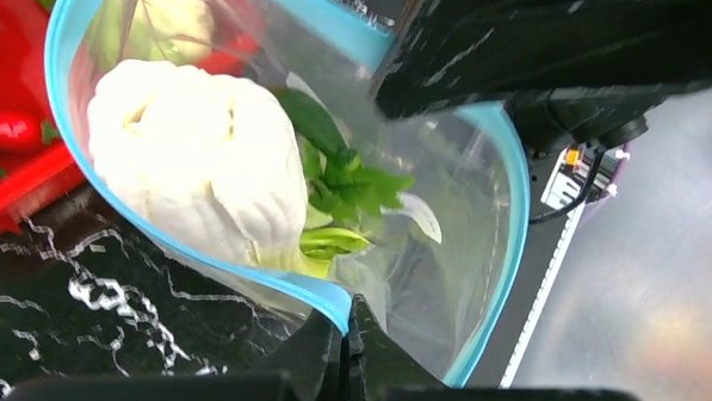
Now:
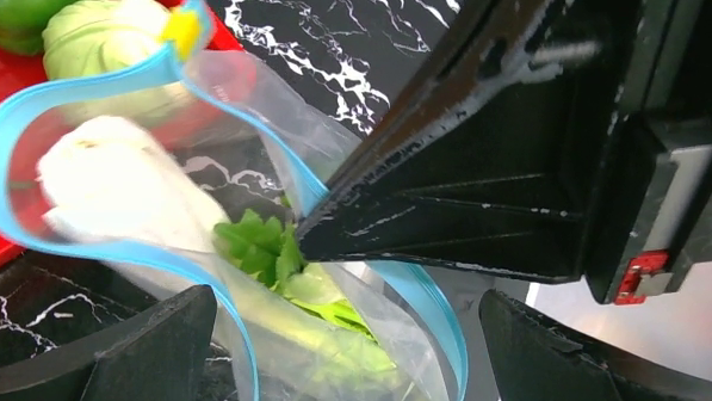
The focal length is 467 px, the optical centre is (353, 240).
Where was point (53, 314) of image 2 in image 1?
[89, 247]
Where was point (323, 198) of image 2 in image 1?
moved
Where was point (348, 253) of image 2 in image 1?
moved
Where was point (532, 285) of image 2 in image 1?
[557, 252]
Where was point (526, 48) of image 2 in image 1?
moved
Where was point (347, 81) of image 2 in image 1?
hidden
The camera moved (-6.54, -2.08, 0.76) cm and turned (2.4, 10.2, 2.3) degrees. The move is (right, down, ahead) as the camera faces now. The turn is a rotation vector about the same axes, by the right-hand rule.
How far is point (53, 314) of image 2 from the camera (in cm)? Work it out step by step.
Match in image 1: (89, 247)
Lens distortion: small
With the camera's turn undone = (89, 247) rotated by (-2.4, -10.2, -2.3) degrees = (-34, 283)
Shift in x = -34 - 53 = -87 px
Pixels from centre = -34 - 353 = -387 px
Depth = (focal length * move right - pixels from centre * move ahead) / shift = (467 * (-6.54) - (-387) * 0.76) / (-87) = (-3054.18 - (-294.12)) / (-87) = -2760.06 / (-87) = 31.7 cm
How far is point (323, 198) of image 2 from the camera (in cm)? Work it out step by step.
Match in image 1: it moved, so can't triangulate
Estimated depth: about 13.7 cm
